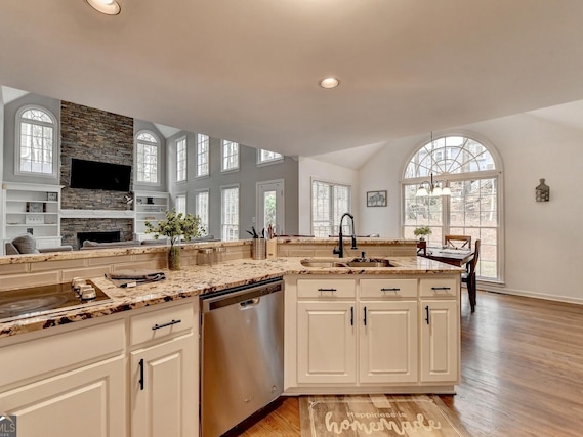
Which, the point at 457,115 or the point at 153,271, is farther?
the point at 457,115

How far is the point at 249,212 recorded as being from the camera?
22.5ft

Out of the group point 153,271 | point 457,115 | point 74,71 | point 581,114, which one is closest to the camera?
point 153,271

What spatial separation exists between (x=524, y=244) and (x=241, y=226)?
5694 millimetres

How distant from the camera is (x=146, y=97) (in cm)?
258

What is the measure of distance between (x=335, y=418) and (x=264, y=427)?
0.47 metres

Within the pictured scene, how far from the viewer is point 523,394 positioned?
7.04ft

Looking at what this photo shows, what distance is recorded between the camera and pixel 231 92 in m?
2.54

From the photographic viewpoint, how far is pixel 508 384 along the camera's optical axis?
7.45ft

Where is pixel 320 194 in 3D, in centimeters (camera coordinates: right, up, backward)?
(62, 52, -621)

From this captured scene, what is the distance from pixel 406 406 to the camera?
1969 mm

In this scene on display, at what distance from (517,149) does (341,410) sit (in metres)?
5.30

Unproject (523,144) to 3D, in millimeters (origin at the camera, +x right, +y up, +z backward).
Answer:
(3923, 1254, -4890)

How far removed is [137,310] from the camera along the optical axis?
4.02 ft

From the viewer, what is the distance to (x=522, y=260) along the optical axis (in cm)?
491

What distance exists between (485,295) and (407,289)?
385cm

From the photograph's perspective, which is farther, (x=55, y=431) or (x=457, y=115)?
(x=457, y=115)

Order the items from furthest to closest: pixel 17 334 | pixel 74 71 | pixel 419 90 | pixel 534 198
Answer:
pixel 534 198, pixel 419 90, pixel 74 71, pixel 17 334

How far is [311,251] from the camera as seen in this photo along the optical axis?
2.69 m

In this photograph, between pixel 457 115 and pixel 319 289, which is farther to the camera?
pixel 457 115

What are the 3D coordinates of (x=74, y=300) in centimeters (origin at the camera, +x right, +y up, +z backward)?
(-98, -37, -120)

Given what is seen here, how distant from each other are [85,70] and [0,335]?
205 centimetres

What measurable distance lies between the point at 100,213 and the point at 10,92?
335 cm
